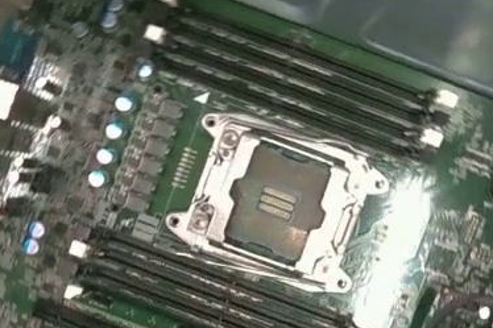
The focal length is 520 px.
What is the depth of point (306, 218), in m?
0.273
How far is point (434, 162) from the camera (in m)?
0.274
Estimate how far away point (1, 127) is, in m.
0.262
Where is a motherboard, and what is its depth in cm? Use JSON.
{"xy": [227, 173], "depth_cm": 26.9}
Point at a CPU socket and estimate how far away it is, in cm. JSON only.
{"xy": [280, 195], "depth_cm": 27.3}
